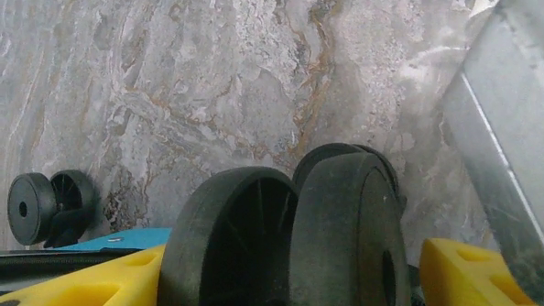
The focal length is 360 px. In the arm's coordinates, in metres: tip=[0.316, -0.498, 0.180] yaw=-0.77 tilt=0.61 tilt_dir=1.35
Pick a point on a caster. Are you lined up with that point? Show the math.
Caster: pixel (343, 253)
Where the gripper would land if lowered straight down: (383, 192)
Gap right in the picture ≈ 0.018 m, after correcting for the viewing angle (in raw pixels, the point is left of the landing spot)
Gap up in the picture ≈ 0.010 m, after correcting for the viewing angle (in raw pixels, the point is below the landing spot)
Picture right, in the arm's axes = (cos(yaw), sin(yaw)) = (cos(-0.77), sin(-0.77)) = (0.718, -0.696)
Picture up, in the arm's axes = (-sin(yaw), cos(yaw)) = (0.696, 0.718)
Move = gap right × picture right + gap up × picture up = 0.018 × (0.718, -0.696) + 0.010 × (0.696, 0.718) = (0.020, -0.005) m
Goal = tip + move = (0.316, -0.498) + (0.020, -0.005) = (0.336, -0.503) m
Distance to move = √(0.020² + (-0.005)²) = 0.021 m
Lined up (within 0.02 m)? 0.021 ≥ 0.02, so no
